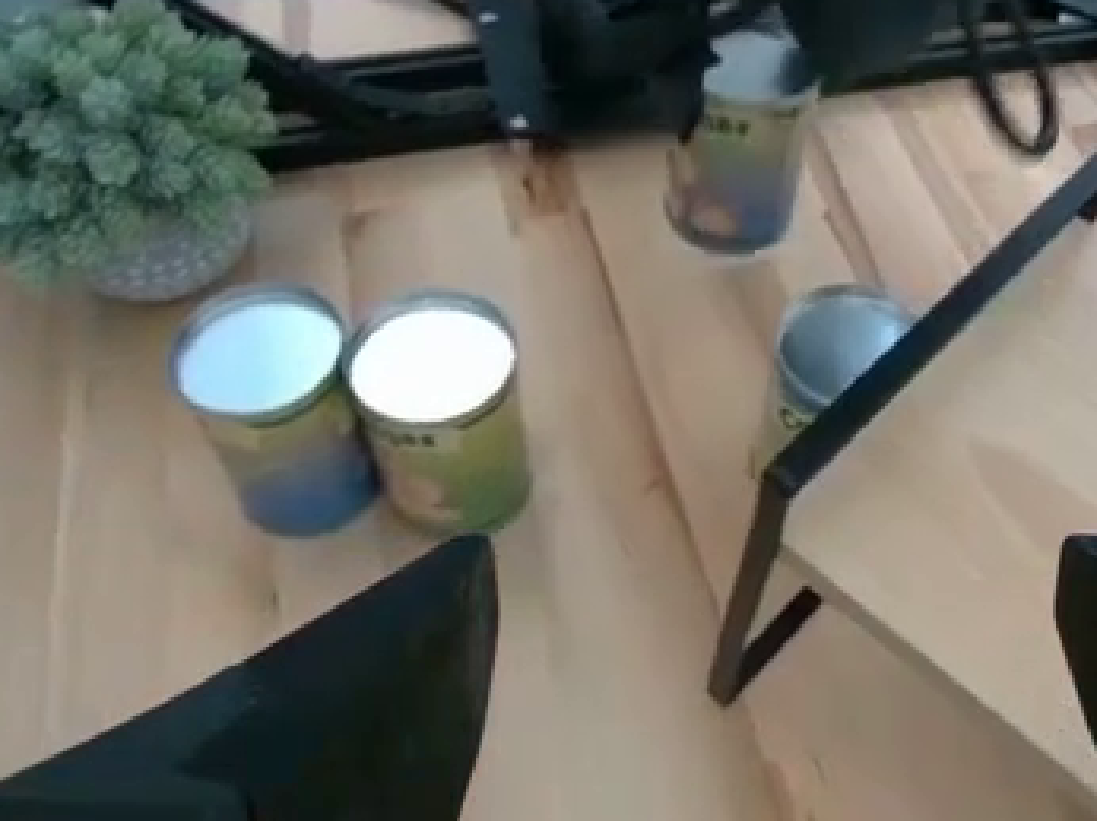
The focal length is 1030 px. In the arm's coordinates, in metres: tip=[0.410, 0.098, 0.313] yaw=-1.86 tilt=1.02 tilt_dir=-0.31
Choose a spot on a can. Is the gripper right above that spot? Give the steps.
Can: pixel (255, 353)
Going straight down, the gripper lands: below the image
Error right in the image ≈ -0.177 m
Error up in the image ≈ 0.207 m
Image right, in the arm's axes = (cos(yaw), sin(yaw)) = (cos(-1.86), sin(-1.86)) = (-0.285, -0.958)
Image up, in the arm's axes = (-sin(yaw), cos(yaw)) = (0.958, -0.285)
Move = error right × image right + error up × image up = -0.177 × (-0.285, -0.958) + 0.207 × (0.958, -0.285) = (0.249, 0.111) m
Goal = tip + move = (0.410, 0.098) + (0.249, 0.111) = (0.659, 0.209) m
Length of the move = √(0.249² + 0.111²) = 0.273 m
Lined up (within 0.02 m)? 0.273 ≥ 0.02, so no
